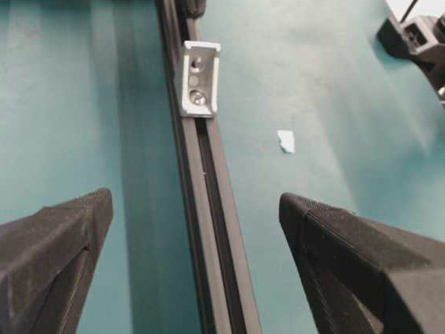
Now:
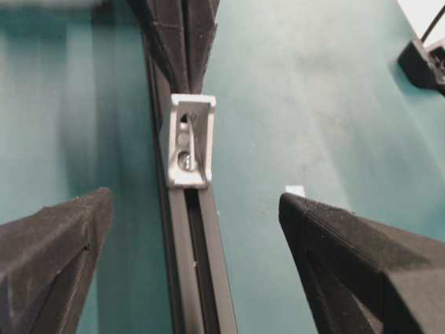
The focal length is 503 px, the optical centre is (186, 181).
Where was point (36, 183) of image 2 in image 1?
[71, 121]
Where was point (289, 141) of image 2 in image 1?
[281, 96]
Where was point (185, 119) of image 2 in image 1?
[194, 65]
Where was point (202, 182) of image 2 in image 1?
[209, 113]
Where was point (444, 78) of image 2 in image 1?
[417, 50]
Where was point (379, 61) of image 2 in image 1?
[360, 35]
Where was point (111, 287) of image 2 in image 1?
[134, 201]
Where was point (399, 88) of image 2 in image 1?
[377, 57]
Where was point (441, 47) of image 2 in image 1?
[414, 24]
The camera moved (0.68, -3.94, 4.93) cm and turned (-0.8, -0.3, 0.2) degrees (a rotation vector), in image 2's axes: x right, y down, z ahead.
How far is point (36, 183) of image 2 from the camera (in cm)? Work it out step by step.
Same point in image 1: (71, 121)
Lens distortion: small
Corrected for the turn = (71, 121) rotated by (0.8, 0.3, -0.2) degrees = (73, 114)
Shift in y = 114 - 183 = -69 px
Pixels from centre = 114 - 181 = -67 px
Depth = (focal length · move down - pixels from centre · move ahead) / shift = (503 · (-3.94) - (-67) · 4.93) / (-69) = (-1981.82 - (-330.31)) / (-69) = -1651.51 / (-69) = 23.9 cm
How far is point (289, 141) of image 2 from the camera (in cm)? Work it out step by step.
Same point in image 1: (281, 96)
Lens distortion: small
Corrected for the turn = (281, 96) rotated by (0.8, 0.3, -0.2) degrees = (284, 88)
Shift in y = 88 - 141 = -53 px
Pixels from centre = 88 - 181 = -93 px
Depth = (focal length · move down - pixels from centre · move ahead) / shift = (503 · (-3.94) - (-93) · 4.93) / (-53) = (-1981.82 - (-458.49)) / (-53) = -1523.33 / (-53) = 28.7 cm
